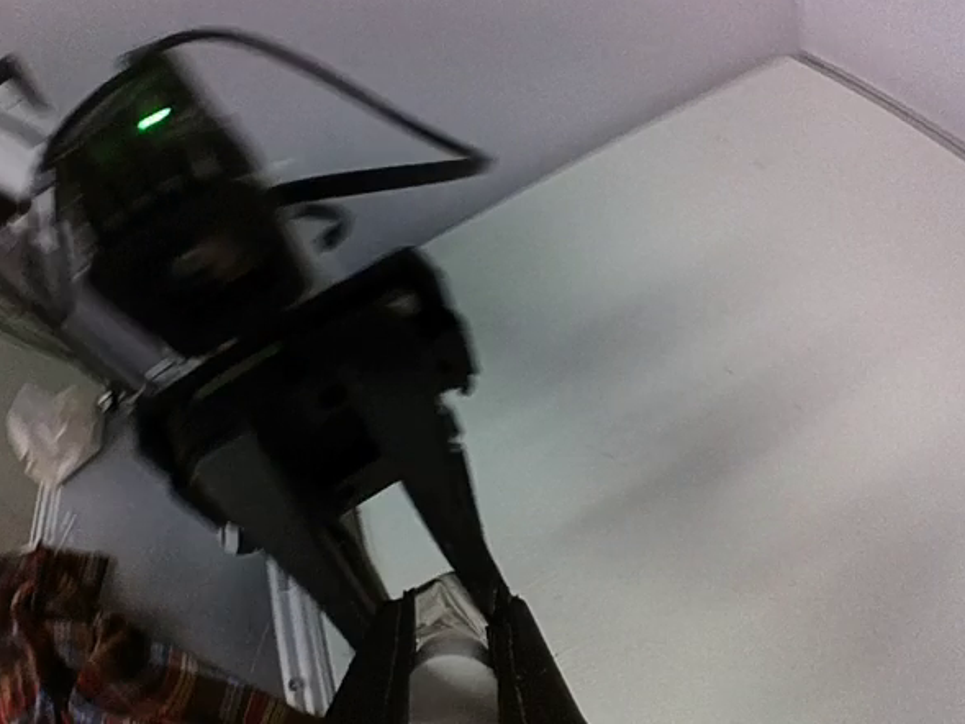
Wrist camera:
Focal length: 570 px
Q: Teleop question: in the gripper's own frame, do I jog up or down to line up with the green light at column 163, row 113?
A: It's up.
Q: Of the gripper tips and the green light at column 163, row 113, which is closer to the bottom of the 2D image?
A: The gripper tips are nearer the bottom of the 2D image than the green light at column 163, row 113.
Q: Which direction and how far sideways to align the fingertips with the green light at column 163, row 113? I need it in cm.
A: Looks like 4.8 centimetres to the left.
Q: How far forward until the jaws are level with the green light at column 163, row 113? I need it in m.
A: 0.022 metres more.
